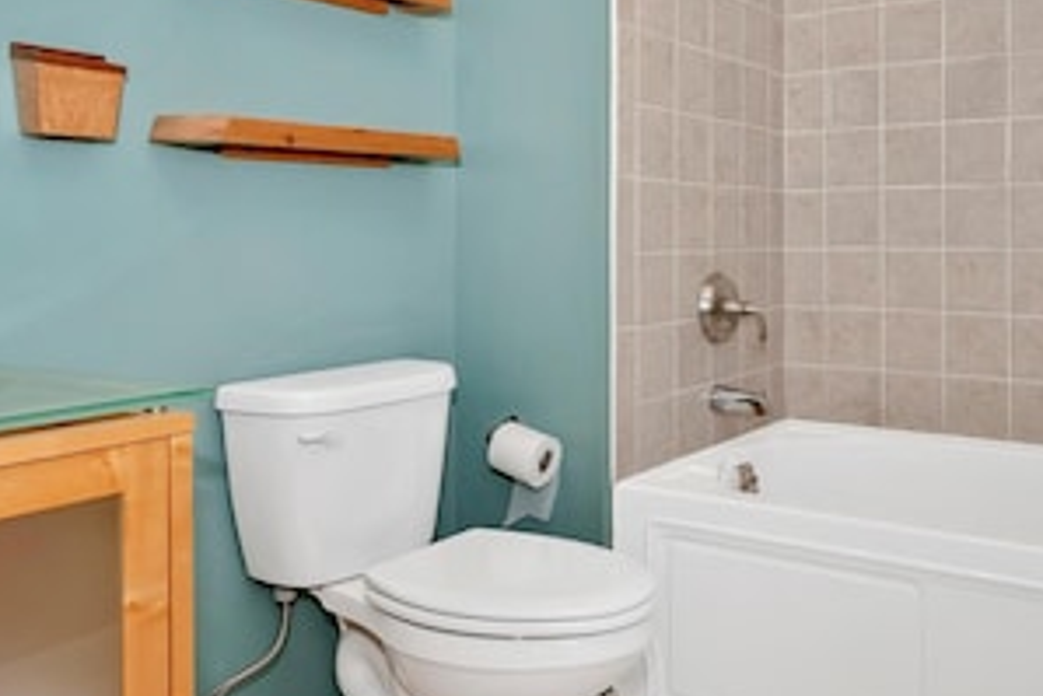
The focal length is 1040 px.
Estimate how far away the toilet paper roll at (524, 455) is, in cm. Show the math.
Endpoints: (487, 439), (558, 471)
Actual size ~ 16.4 cm
Size in pixels = sqrt((558 - 487)**2 + (471 - 439)**2) = 78 px
Distance from the camera = focal length * actual size / size in pixels = 1040 * 16.4 / 78 = 218.7 cm
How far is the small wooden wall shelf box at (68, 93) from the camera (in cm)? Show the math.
Endpoints: (12, 81), (126, 81)
Actual size ~ 17.1 cm
Size in pixels = 126 - 12 = 114 px
Distance from the camera = focal length * actual size / size in pixels = 1040 * 17.1 / 114 = 156.0 cm
